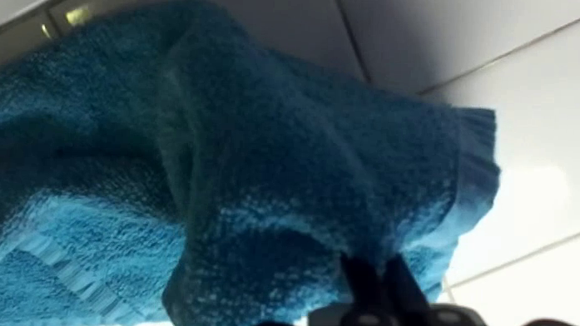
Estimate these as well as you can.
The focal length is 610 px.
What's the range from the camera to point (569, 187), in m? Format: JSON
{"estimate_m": 0.318}
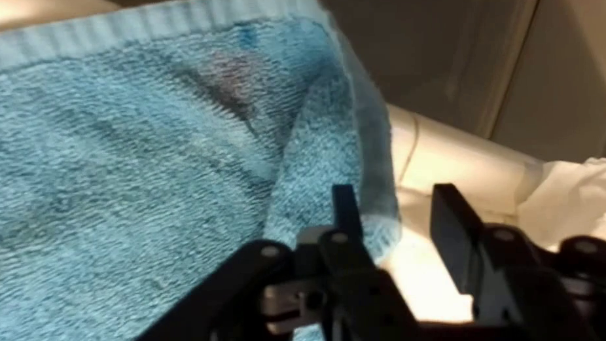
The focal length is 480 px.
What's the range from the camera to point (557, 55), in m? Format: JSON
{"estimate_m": 0.522}
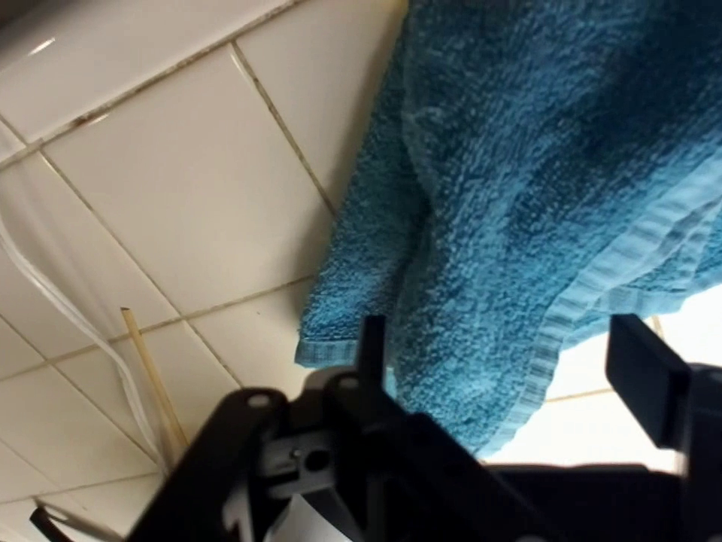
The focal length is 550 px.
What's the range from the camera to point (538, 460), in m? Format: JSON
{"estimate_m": 0.312}
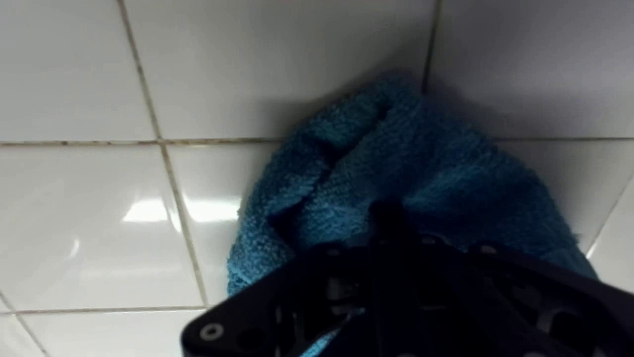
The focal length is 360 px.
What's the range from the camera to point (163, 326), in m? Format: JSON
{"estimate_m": 0.230}
